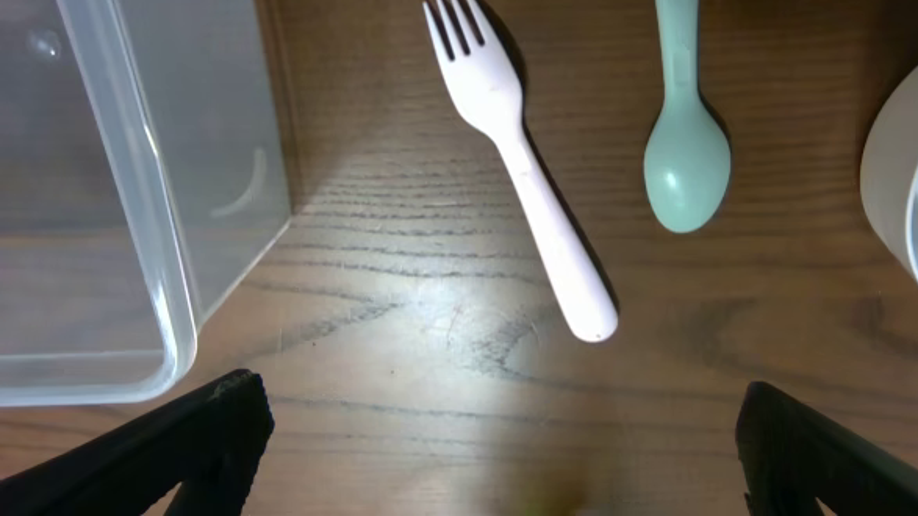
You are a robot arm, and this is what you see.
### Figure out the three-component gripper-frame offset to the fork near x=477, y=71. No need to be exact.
Left by 0 inches / up by 2 inches / forward by 5 inches

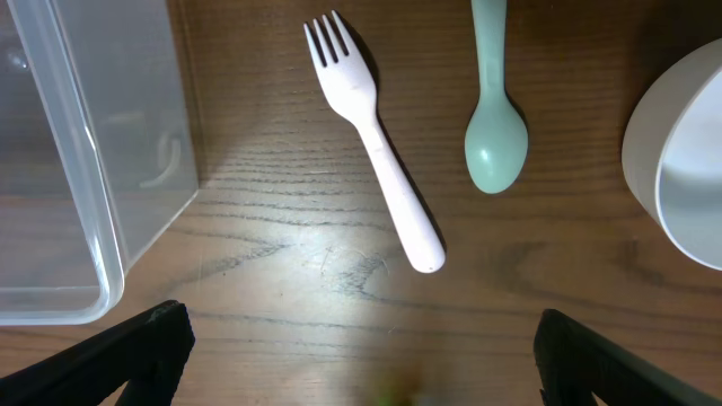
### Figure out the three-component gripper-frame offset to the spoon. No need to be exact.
Right by 3 inches / up by 1 inch / forward by 5 inches

